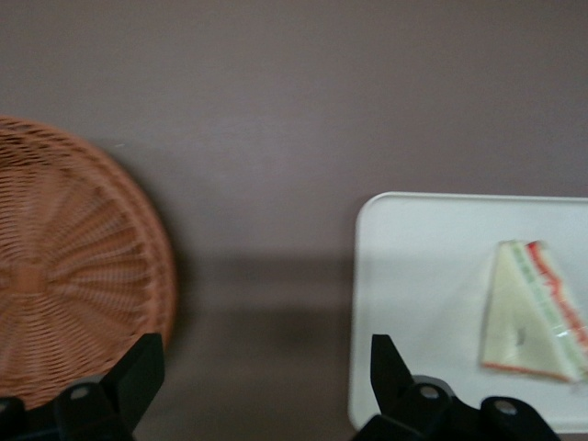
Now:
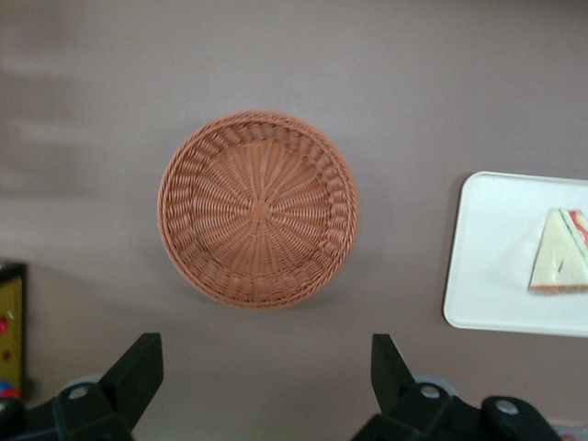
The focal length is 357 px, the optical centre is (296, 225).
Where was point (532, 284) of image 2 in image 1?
[484, 359]
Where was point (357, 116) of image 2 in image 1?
[181, 118]
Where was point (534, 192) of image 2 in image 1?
[471, 218]
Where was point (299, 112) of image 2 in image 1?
[87, 118]
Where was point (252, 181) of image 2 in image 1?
[13, 231]
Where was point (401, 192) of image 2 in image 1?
[263, 232]
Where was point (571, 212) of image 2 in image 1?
[529, 246]
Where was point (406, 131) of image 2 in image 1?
[261, 138]
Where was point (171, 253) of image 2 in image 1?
out of view
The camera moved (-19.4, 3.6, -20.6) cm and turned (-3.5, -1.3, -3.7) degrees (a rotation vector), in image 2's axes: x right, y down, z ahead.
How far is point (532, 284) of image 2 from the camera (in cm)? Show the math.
In image 1: (484, 359)
Lens distortion: small
With the camera's turn undone = (484, 359) rotated by (3.5, 1.3, 3.7) degrees = (482, 348)
Shift in y = 348 - 284 = 64 px
Pixels from centre = 348 - 225 = 123 px
Depth = (focal length * move down - pixels from centre * move ahead) / shift = (357 * 3.6 - 123 * (-20.6)) / 64 = (1285.2 - (-2533.8)) / 64 = 3819 / 64 = 59.7 cm
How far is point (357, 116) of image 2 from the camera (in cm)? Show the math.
In image 1: (181, 118)
Lens distortion: small
With the camera's turn undone = (181, 118) rotated by (3.5, 1.3, 3.7) degrees = (195, 87)
Shift in x = 195 - 357 = -162 px
Pixels from centre = 195 - 296 = -101 px
Depth = (focal length * move right - pixels from centre * move ahead) / shift = (357 * (-19.4) - (-101) * (-20.6)) / (-162) = (-6925.8 - 2080.6) / (-162) = -9006.4 / (-162) = 55.6 cm
